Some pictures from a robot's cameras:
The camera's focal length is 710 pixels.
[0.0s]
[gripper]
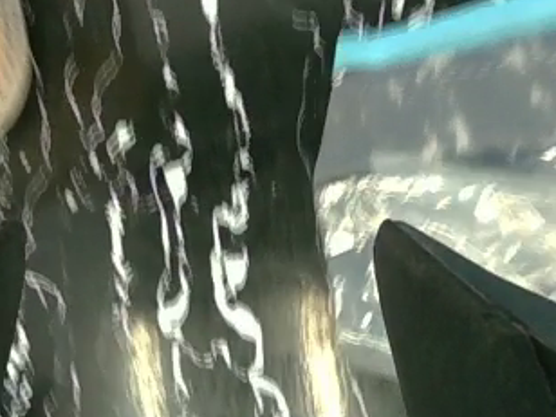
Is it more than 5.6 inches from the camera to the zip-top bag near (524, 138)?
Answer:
yes
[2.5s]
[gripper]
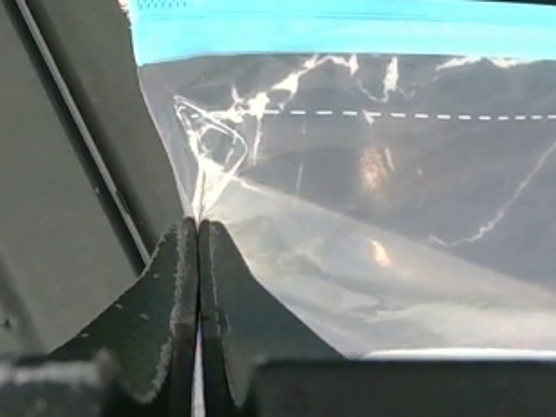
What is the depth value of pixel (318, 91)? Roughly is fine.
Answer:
10 inches
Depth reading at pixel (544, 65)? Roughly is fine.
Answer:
10 inches
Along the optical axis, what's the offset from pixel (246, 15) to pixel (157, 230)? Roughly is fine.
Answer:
5 inches
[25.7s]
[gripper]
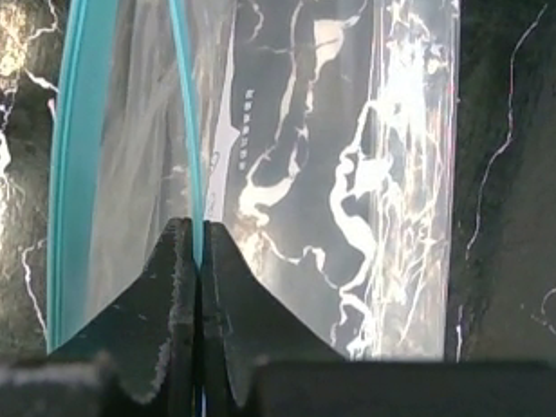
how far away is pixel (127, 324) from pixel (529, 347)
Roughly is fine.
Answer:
11 inches
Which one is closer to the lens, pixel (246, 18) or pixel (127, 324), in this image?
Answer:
pixel (127, 324)
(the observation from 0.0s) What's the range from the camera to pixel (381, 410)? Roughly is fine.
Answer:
14 inches
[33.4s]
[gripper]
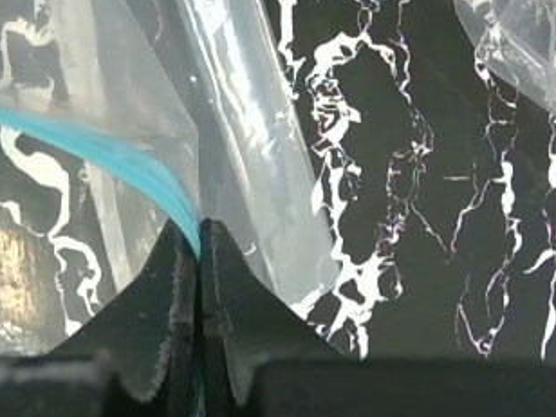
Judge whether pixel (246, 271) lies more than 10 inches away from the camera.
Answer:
no
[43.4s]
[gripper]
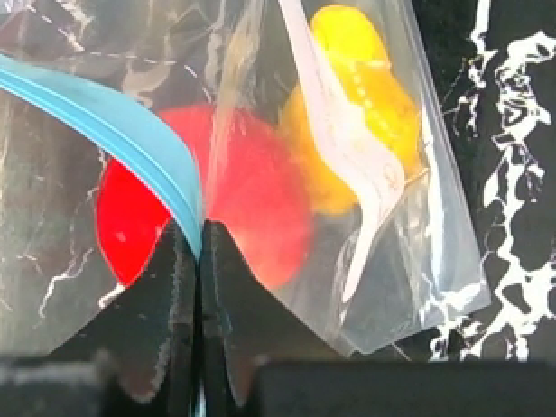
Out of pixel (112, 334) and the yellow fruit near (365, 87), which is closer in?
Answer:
pixel (112, 334)
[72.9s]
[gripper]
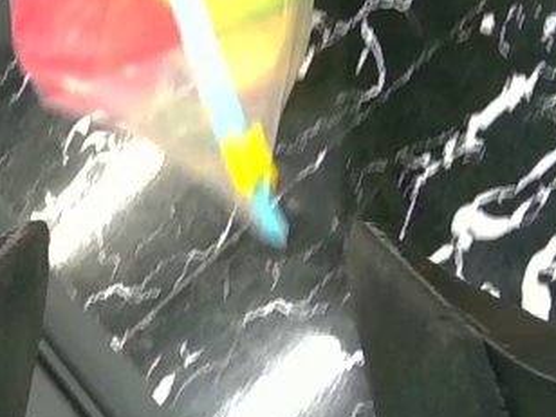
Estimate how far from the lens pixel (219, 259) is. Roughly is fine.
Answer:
15 inches
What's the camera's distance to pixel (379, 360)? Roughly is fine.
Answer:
5 inches
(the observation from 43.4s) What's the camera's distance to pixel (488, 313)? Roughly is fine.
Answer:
14 inches
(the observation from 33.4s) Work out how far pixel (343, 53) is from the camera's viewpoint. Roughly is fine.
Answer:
13 inches
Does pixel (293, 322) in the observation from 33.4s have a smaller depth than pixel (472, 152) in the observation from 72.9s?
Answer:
yes
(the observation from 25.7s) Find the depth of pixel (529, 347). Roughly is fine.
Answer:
13 inches
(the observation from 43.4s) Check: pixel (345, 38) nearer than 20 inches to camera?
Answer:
yes
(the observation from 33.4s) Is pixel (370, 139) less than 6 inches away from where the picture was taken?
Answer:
no
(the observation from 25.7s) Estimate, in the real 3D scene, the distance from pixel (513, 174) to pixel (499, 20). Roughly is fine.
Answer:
3 inches
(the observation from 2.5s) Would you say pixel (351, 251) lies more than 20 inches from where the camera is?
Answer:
no
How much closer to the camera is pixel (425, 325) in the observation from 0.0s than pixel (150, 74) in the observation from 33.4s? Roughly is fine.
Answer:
6 inches
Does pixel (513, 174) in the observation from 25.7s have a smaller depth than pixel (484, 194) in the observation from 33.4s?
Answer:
yes
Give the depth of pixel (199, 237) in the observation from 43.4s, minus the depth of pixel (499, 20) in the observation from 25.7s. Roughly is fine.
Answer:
-7 inches
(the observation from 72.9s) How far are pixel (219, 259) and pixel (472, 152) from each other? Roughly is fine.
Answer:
5 inches
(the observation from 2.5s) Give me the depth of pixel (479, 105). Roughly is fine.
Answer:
10 inches
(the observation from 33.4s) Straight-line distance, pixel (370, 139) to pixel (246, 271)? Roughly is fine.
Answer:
9 inches
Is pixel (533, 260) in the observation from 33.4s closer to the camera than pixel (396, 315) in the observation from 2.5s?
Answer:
no
